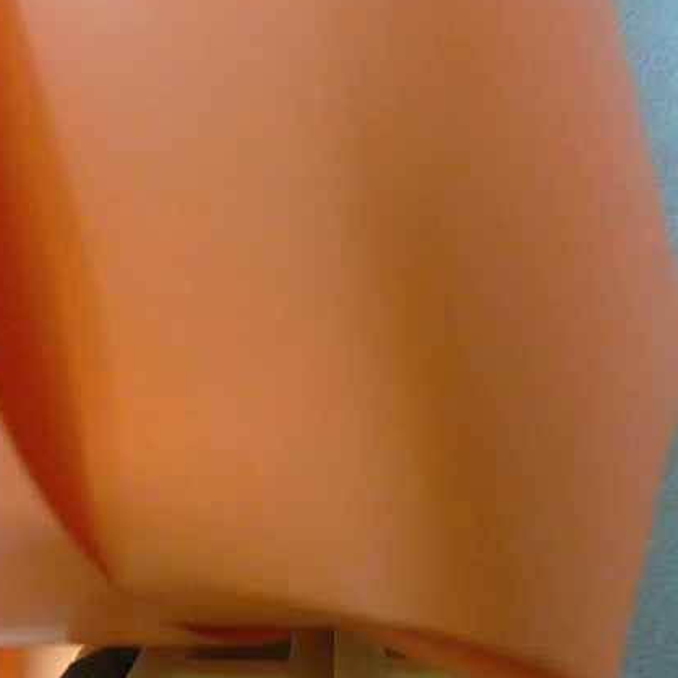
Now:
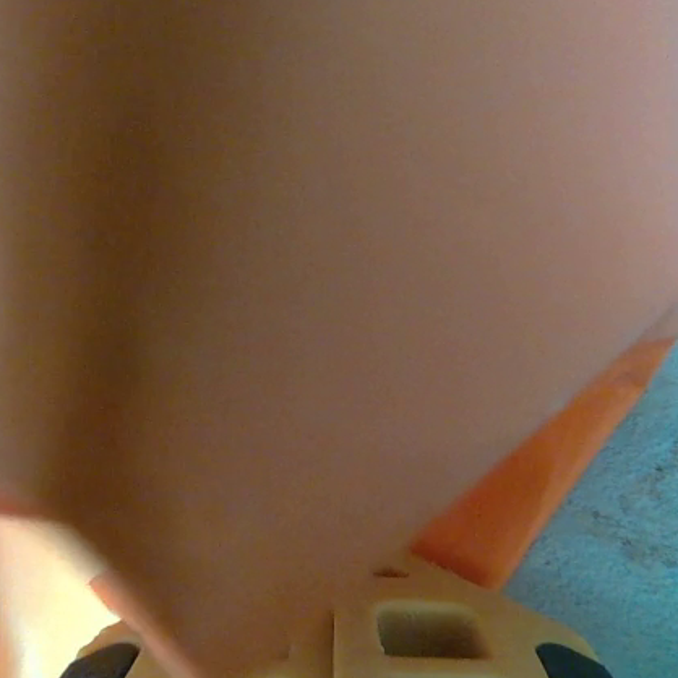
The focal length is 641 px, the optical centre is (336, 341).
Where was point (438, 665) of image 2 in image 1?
on the gripper
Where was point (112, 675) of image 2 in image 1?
on the gripper
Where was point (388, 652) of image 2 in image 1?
on the gripper
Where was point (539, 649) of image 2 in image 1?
on the gripper
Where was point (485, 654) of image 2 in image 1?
on the gripper
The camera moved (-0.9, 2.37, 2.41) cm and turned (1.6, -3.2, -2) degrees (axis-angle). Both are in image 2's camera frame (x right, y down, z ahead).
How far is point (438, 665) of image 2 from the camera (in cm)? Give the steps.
In image 1: it moves with the camera, so can't triangulate
Depth by eye ≈ 6.0 cm
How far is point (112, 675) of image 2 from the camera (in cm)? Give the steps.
In image 1: it moves with the camera, so can't triangulate
Depth by eye ≈ 5.9 cm
